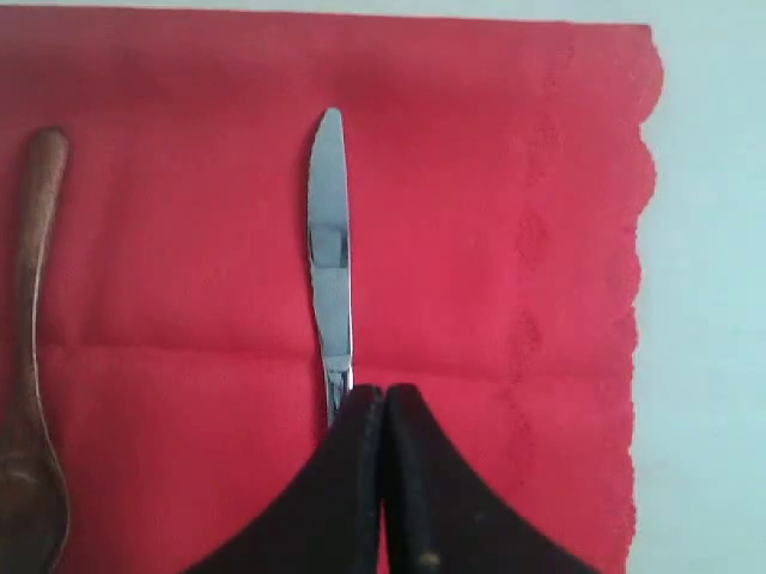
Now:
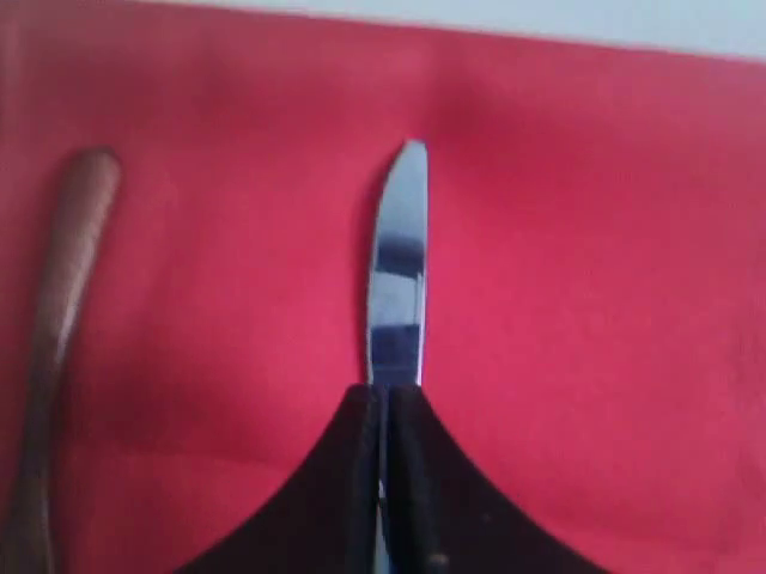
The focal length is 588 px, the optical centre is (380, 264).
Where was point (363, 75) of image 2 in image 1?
[227, 34]
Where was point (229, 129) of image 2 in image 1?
[130, 85]
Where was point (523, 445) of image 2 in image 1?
[360, 290]
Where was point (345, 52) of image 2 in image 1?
[212, 17]
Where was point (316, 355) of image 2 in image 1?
[208, 245]
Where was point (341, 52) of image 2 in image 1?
[209, 17]
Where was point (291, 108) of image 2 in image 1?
[175, 64]
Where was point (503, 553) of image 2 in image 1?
on the gripper
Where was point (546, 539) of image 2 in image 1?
on the gripper
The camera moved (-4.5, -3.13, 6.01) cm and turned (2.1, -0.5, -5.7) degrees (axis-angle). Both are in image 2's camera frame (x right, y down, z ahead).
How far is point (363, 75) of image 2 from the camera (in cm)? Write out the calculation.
In image 1: (227, 34)
Lens distortion: small
Without the rotation = (227, 34) rotated by (-2.1, 0.5, 5.7) degrees = (257, 45)
Parallax in x = 257 - 363 = -106 px
Pixels from centre = 257 - 380 = -123 px
Depth = (focal length × move right - pixels from centre × move ahead) / parallax = (588 × (-4.5) - (-123) × 6.01) / (-106) = (-2646 - (-739.23)) / (-106) = -1906.77 / (-106) = 18.0 cm
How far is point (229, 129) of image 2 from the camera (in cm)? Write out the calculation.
In image 1: (130, 85)
Lens distortion: small
Without the rotation = (130, 85) rotated by (-2.1, 0.5, 5.7) degrees = (156, 86)
Parallax in x = 156 - 229 = -73 px
Pixels from centre = 156 - 380 = -224 px
Depth = (focal length × move right - pixels from centre × move ahead) / parallax = (588 × (-4.5) - (-224) × 6.01) / (-73) = (-2646 - (-1346.24)) / (-73) = -1299.76 / (-73) = 17.8 cm
